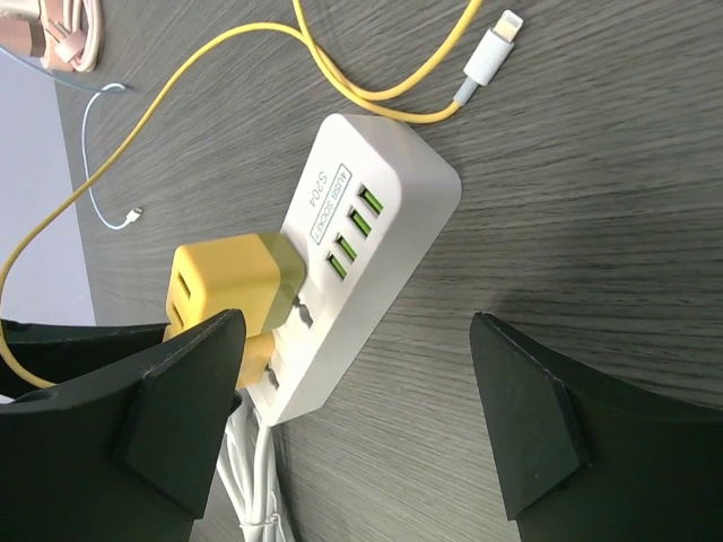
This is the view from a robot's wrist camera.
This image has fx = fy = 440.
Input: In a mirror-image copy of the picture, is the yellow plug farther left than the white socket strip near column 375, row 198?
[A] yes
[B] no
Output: B
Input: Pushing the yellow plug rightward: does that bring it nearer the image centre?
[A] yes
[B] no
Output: A
